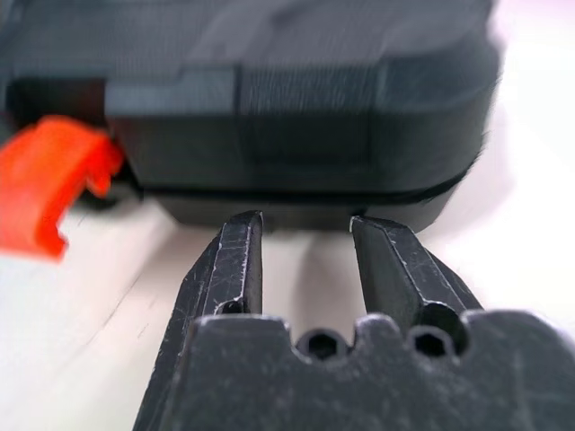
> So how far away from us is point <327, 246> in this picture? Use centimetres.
12.3 cm
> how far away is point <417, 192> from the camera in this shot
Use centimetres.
9.3 cm
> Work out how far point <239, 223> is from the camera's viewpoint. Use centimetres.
9.1 cm
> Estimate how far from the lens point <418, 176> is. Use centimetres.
8.7 cm
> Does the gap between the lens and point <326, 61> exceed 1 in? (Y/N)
Y
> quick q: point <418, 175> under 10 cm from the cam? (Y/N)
Y
